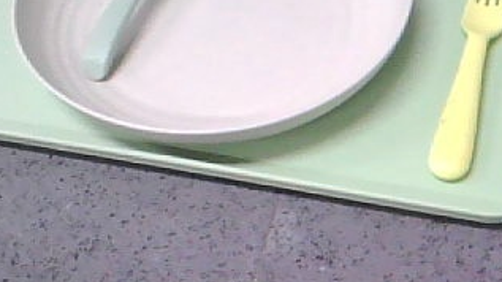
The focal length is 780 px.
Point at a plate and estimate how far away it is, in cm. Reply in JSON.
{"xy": [287, 11], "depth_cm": 46.7}
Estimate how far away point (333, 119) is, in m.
0.425
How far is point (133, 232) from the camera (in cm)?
39.1
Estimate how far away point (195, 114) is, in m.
0.425
